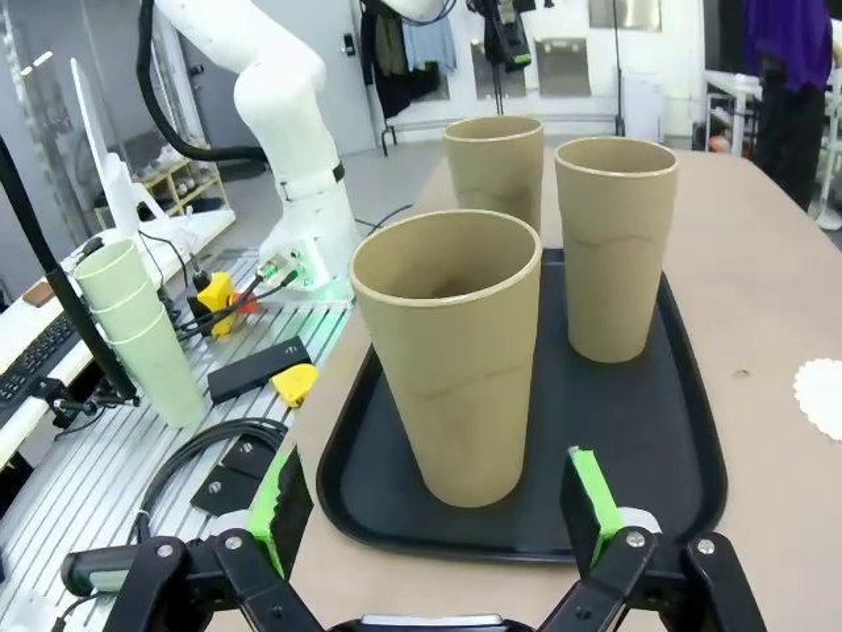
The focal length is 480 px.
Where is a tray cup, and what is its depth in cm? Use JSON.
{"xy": [495, 152], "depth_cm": 34.7}
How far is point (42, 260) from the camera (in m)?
0.390
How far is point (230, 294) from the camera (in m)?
0.746
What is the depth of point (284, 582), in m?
0.080
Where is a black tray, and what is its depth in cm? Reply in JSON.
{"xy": [641, 411], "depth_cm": 31.1}
